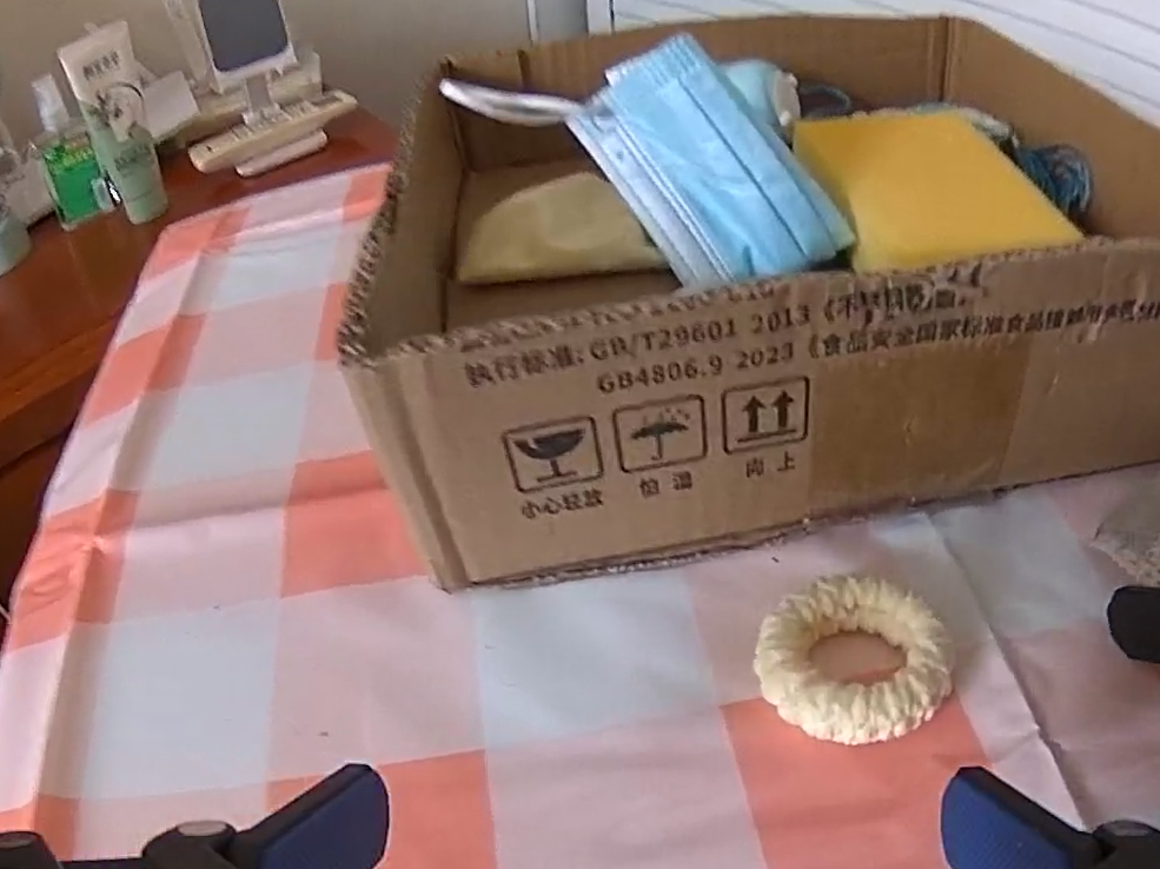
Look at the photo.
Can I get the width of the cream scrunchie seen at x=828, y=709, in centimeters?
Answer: Side to side, the width of the cream scrunchie seen at x=828, y=709 is about 4.4 centimeters.
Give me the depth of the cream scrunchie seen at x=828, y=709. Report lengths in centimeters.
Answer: The range from the camera to the cream scrunchie seen at x=828, y=709 is 18.3 centimeters.
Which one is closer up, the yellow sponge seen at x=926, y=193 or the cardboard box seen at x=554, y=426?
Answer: Comparing the yellow sponge seen at x=926, y=193 and the cardboard box seen at x=554, y=426, the smaller distance from the camera belongs to the cardboard box.
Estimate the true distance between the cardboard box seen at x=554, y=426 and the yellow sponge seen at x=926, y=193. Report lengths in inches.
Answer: From the cardboard box seen at x=554, y=426 to the yellow sponge seen at x=926, y=193 it is 6.1 inches.
